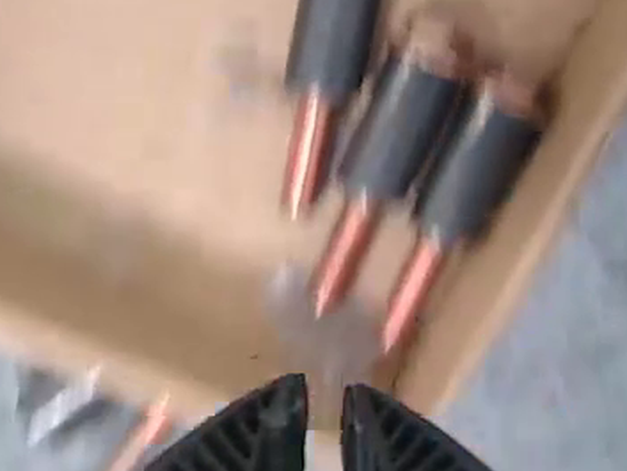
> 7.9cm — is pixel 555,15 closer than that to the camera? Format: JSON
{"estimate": false}
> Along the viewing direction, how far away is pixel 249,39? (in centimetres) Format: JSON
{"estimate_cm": 20.2}
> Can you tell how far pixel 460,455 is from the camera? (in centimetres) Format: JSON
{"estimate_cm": 10.8}
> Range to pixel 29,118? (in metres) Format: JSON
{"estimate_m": 0.211}
